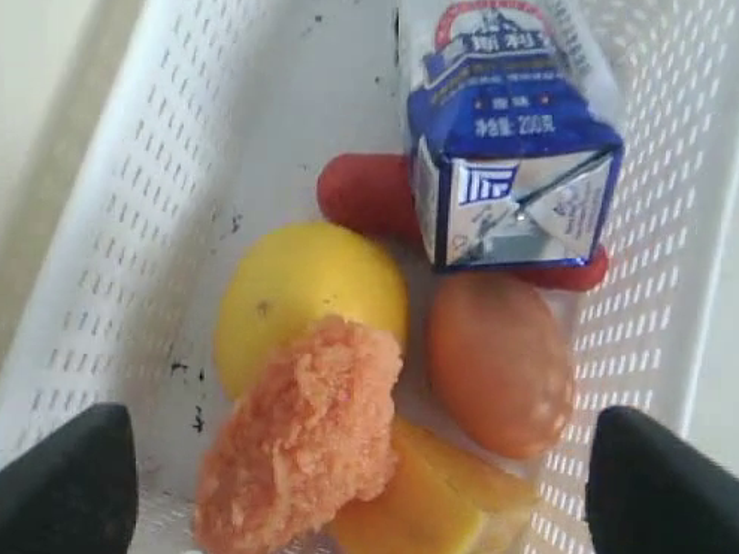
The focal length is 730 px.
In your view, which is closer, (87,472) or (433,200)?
(87,472)

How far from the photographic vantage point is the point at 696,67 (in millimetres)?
198

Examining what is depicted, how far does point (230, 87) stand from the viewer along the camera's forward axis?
0.239m

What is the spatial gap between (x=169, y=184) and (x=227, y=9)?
0.183 ft

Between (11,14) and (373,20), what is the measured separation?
146 millimetres

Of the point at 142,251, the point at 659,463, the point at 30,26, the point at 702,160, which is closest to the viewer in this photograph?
the point at 659,463

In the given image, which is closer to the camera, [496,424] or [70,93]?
[70,93]

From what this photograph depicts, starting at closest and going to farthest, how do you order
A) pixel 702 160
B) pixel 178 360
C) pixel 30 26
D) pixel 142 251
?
pixel 30 26 → pixel 702 160 → pixel 142 251 → pixel 178 360

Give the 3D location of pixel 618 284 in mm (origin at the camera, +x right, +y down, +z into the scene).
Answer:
(72, 2, 215)

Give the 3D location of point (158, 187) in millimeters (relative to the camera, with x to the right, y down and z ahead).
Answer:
(-59, -25, 207)

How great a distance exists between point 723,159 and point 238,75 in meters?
0.150

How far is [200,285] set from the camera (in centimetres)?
25.4

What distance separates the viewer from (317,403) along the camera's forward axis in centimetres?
17.1

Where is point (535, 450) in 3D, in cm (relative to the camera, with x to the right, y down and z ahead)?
(4.7, 4.9, 21.1)

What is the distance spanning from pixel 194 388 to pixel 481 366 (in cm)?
9.8

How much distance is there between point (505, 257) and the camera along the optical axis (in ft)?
0.649

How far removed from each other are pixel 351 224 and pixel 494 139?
0.241ft

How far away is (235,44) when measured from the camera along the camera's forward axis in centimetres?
23.2

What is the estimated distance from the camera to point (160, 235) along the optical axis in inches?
8.58

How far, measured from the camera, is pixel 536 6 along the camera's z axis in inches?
7.99

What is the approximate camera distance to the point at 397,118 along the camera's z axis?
0.262m

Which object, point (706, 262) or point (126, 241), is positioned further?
point (126, 241)

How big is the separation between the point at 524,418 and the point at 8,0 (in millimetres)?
162
